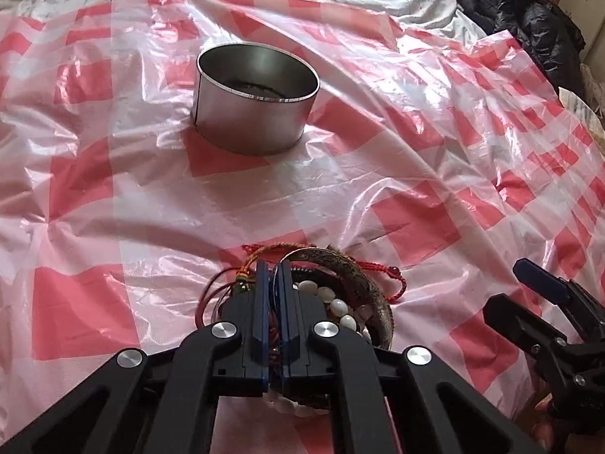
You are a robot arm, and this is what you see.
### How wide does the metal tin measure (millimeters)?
88 millimetres.

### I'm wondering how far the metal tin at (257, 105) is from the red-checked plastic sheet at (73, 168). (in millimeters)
141 millimetres.

